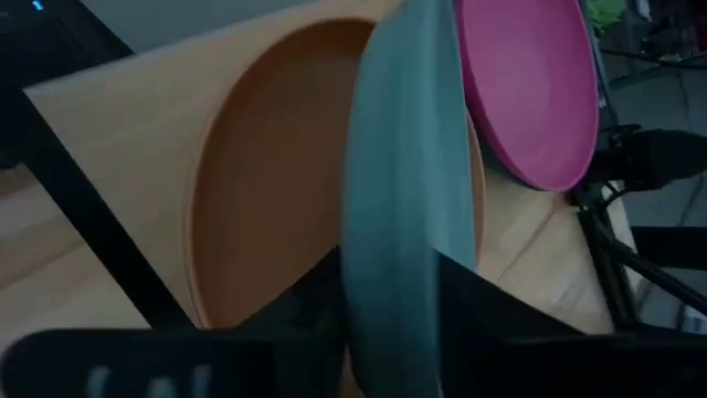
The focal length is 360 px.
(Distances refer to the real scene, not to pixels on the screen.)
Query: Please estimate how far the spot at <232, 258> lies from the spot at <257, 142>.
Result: ~4.8 cm
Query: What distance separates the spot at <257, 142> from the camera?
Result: ~14.7 cm
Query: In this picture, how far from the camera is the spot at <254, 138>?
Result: ~14.5 cm
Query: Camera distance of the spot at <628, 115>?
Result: ~272.3 cm
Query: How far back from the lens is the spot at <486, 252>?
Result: ~51.2 cm
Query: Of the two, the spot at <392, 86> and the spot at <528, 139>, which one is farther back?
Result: The spot at <528, 139>
